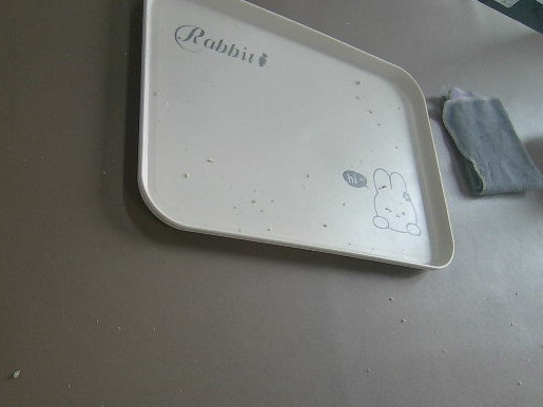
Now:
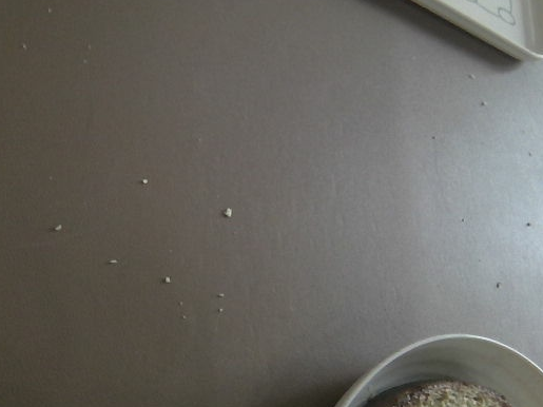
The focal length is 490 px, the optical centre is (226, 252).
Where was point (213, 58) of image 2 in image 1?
[198, 376]
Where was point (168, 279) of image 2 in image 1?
out of view
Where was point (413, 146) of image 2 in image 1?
[356, 386]
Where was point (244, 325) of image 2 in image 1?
out of view
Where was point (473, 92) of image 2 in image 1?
[396, 314]
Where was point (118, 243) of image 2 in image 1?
out of view
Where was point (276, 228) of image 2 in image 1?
out of view
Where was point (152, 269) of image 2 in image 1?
out of view
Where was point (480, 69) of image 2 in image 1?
[399, 290]
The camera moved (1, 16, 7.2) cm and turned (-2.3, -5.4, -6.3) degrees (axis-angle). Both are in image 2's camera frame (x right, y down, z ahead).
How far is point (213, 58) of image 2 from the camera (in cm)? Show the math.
In image 1: (198, 376)
Lens distortion: small
Corrected for the turn = (198, 376) rotated by (2.3, 5.4, 6.3) degrees = (232, 354)
Disparity in y = 354 − 58 = 296 px
Pixels from centre = 354 − 252 = 102 px
Depth = (focal length × move down − pixels from centre × move ahead) / disparity = (490 × 16 − 102 × 7.2) / 296 = (7840 − 734.4) / 296 = 7105.6 / 296 = 24.0 cm
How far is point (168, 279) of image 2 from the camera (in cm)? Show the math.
In image 1: out of view, so can't triangulate
Depth ≈ 20.4 cm
